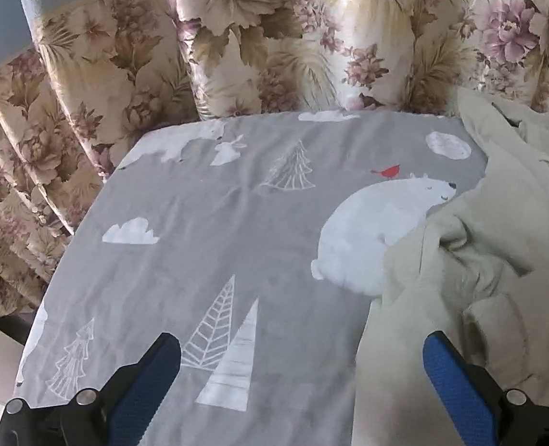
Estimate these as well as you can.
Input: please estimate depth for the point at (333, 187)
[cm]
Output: 27.2 cm
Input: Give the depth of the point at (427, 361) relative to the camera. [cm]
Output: 9.7 cm
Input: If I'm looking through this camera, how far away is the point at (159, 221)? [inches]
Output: 11.0 in
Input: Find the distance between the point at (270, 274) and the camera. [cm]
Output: 21.9 cm
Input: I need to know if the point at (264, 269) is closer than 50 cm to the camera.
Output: yes
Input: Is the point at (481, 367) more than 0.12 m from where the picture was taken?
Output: no
